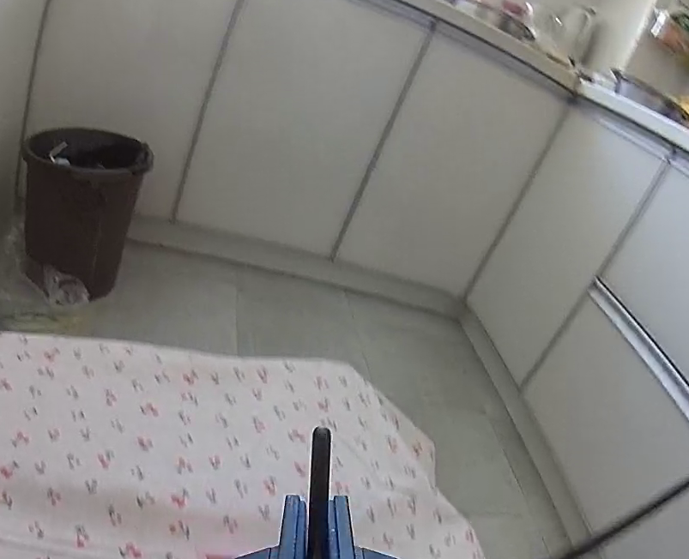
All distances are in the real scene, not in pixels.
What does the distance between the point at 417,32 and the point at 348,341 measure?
72.4 cm

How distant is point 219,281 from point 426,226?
1.730ft

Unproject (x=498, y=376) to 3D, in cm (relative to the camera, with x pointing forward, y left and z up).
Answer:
(127.5, -39.0, -23.4)

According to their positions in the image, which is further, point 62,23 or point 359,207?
point 359,207

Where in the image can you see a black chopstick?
[320, 476]

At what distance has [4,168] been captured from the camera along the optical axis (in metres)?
0.938

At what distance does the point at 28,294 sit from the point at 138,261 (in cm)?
34.3

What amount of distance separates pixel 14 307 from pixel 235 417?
59.8 centimetres

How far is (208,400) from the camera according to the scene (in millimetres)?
511

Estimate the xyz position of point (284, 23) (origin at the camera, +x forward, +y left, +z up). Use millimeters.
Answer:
(1011, 116, 542)

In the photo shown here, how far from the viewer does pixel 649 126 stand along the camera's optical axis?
3.014ft

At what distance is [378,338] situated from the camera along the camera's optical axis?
4.209 ft

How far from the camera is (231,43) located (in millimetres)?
1013

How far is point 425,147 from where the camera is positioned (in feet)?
3.987

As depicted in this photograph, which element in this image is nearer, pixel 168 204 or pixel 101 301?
pixel 101 301

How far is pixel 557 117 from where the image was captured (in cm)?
121.4

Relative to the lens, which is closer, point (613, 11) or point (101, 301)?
point (101, 301)

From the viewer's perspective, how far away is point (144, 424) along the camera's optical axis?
1.478 ft
